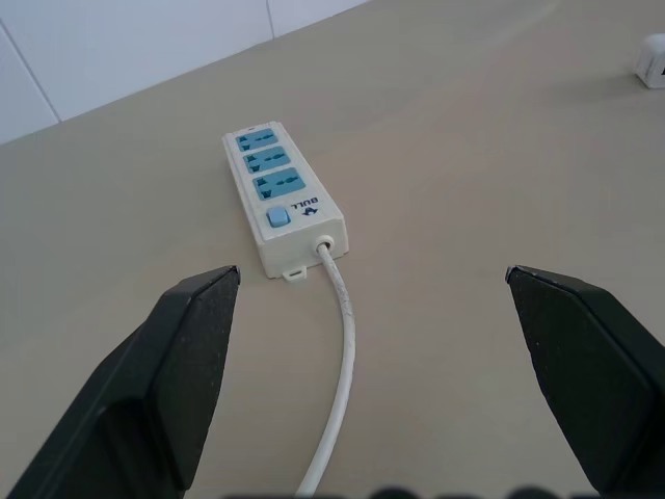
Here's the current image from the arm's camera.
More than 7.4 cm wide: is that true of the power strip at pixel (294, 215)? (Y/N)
N
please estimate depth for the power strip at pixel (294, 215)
Close to 25.6 cm.
